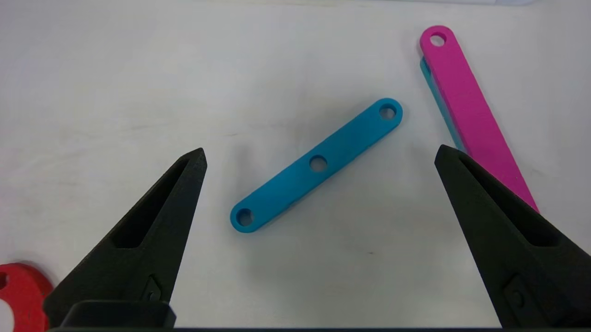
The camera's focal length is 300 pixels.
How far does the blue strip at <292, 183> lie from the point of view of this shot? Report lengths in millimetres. 166 millimetres
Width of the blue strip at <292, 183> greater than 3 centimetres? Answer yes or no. no
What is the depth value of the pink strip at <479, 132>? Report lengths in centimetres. 16.1 centimetres
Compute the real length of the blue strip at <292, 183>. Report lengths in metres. 0.116 metres
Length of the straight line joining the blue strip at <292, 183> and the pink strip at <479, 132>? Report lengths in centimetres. 10.4 centimetres
